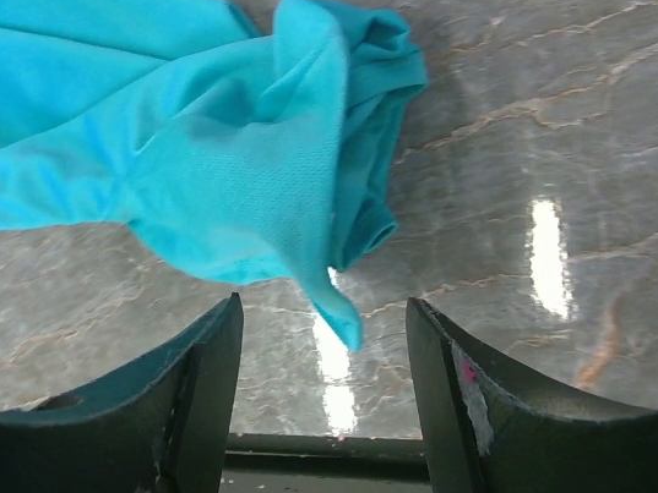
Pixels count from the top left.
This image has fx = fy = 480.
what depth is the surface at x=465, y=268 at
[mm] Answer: 227 millimeters or so.
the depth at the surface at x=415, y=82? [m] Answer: It's about 0.197 meters away.
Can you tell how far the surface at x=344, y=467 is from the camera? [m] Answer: 0.259 meters or so.
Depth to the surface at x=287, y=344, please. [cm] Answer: 26.1 centimeters, roughly.
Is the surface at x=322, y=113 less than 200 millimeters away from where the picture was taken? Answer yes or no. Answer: yes
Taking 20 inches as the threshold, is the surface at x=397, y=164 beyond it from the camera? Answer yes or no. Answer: no
